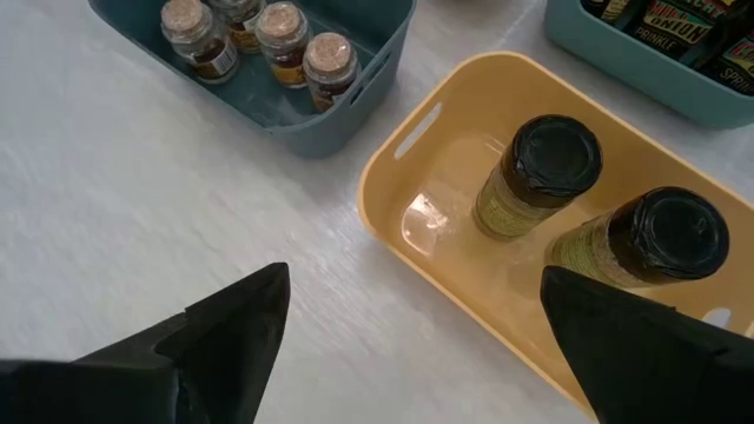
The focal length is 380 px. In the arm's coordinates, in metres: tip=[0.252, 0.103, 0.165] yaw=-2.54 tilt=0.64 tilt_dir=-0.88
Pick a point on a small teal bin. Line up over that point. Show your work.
Small teal bin: pixel (666, 80)
Spot straight below the gripper: (410, 305)
Error right in the image ≈ 0.184 m
Error up in the image ≈ 0.155 m
Image right, in the arm's axes = (cos(yaw), sin(yaw)) = (cos(-2.54), sin(-2.54)) = (-0.824, -0.566)
Image up, in the arm's axes = (-sin(yaw), cos(yaw)) = (0.566, -0.824)
Move = error right * image right + error up * image up = 0.184 * (-0.824, -0.566) + 0.155 * (0.566, -0.824) = (-0.064, -0.232) m
New position = tip + move = (0.252, 0.103) + (-0.064, -0.232) = (0.188, -0.129) m
Length of the move = sqrt((-0.064)^2 + (-0.232)^2) = 0.241 m
Already lined up (within 0.02 m)? 0.241 >= 0.02, so no
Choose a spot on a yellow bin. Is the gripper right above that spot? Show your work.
Yellow bin: pixel (428, 170)
Spot straight below the gripper: (410, 305)
Error right in the image ≈ 0.015 m
Error up in the image ≈ 0.098 m
Image right, in the arm's axes = (cos(yaw), sin(yaw)) = (cos(-2.54), sin(-2.54)) = (-0.824, -0.566)
Image up, in the arm's axes = (-sin(yaw), cos(yaw)) = (0.566, -0.824)
Move = error right * image right + error up * image up = 0.015 * (-0.824, -0.566) + 0.098 * (0.566, -0.824) = (0.043, -0.089) m
New position = tip + move = (0.252, 0.103) + (0.043, -0.089) = (0.295, 0.014) m
Length of the move = sqrt(0.043^2 + (-0.089)^2) = 0.099 m
Lined up (within 0.02 m)? 0.099 >= 0.02, so no
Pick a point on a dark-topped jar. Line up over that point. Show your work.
Dark-topped jar: pixel (548, 169)
Spot straight below the gripper: (410, 305)
Error right in the image ≈ 0.065 m
Error up in the image ≈ 0.058 m
Image right, in the arm's axes = (cos(yaw), sin(yaw)) = (cos(-2.54), sin(-2.54)) = (-0.824, -0.566)
Image up, in the arm's axes = (-sin(yaw), cos(yaw)) = (0.566, -0.824)
Move = error right * image right + error up * image up = 0.065 * (-0.824, -0.566) + 0.058 * (0.566, -0.824) = (-0.021, -0.085) m
New position = tip + move = (0.252, 0.103) + (-0.021, -0.085) = (0.231, 0.018) m
Length of the move = sqrt((-0.021)^2 + (-0.085)^2) = 0.088 m
Already lined up (within 0.02 m)? 0.088 >= 0.02, so no
